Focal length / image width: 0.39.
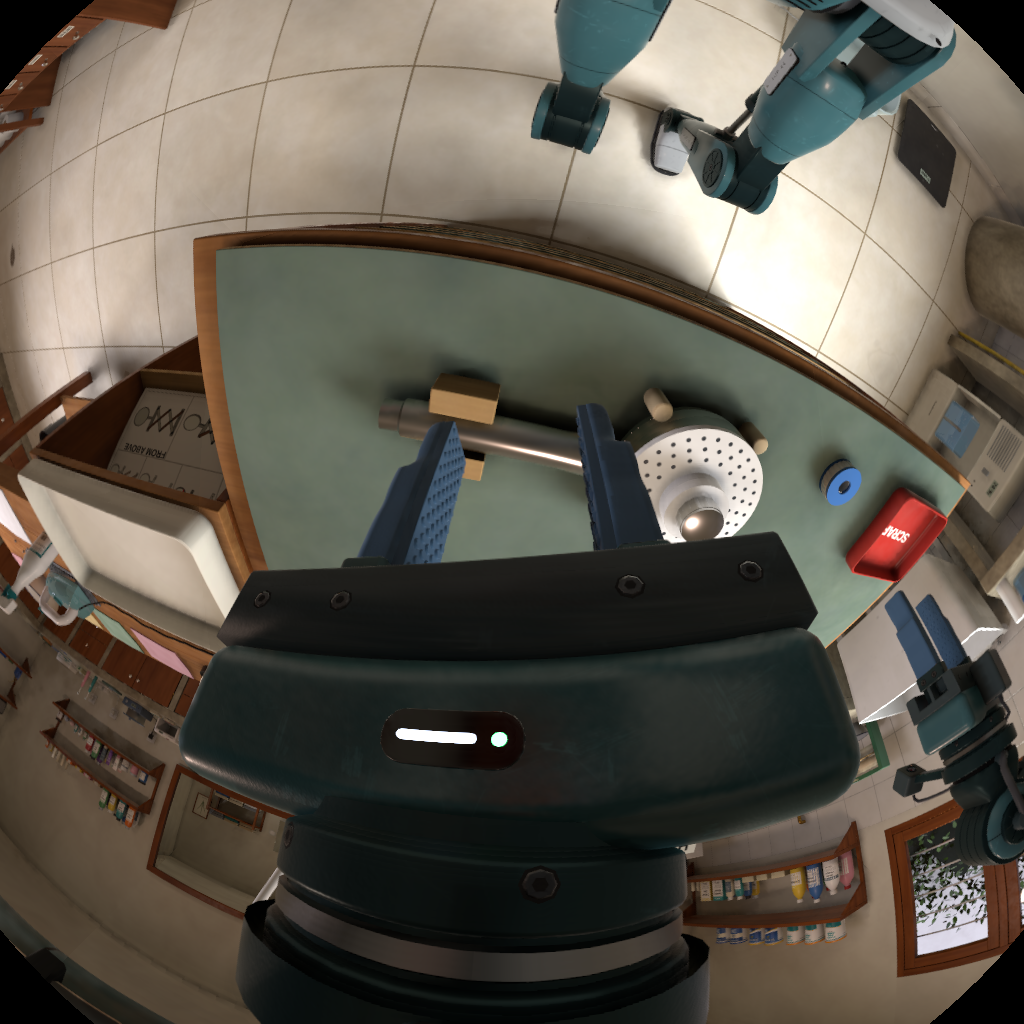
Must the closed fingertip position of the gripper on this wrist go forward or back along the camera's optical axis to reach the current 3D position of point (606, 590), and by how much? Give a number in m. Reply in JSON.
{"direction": "back", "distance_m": 0.090}

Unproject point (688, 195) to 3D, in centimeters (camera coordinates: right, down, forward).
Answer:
(46.1, -82.6, 73.6)

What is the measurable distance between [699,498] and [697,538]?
0.026m

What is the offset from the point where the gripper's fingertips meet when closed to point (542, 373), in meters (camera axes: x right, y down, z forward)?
(0.017, -0.058, 0.092)

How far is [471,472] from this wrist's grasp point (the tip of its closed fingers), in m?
0.114

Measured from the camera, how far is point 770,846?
1.388m

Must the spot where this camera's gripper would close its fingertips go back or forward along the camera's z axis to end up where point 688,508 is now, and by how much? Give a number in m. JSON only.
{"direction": "forward", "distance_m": 0.079}

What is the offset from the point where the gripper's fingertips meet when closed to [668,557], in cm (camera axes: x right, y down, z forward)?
(2.3, 3.7, -8.8)

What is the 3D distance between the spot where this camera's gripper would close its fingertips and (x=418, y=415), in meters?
0.111

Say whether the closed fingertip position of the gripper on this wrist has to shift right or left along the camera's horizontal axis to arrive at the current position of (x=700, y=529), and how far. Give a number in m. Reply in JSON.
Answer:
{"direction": "right", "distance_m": 0.115}

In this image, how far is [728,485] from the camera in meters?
0.241

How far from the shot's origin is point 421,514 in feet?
0.347

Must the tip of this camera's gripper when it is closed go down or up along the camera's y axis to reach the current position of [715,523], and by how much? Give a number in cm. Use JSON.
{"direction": "down", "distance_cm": 3.7}

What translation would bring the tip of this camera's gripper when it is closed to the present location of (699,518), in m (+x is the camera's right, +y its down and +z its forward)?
(0.111, 0.033, 0.074)

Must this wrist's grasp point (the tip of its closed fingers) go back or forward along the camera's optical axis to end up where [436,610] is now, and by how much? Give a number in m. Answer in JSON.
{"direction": "back", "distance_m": 0.088}

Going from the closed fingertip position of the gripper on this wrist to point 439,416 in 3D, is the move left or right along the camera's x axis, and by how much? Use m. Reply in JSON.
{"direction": "left", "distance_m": 0.047}

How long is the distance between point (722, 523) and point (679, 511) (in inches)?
1.16

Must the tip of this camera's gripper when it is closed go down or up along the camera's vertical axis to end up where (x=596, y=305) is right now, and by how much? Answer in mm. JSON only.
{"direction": "up", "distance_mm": 93}

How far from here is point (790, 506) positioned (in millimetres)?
295

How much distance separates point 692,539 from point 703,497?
0.091 ft
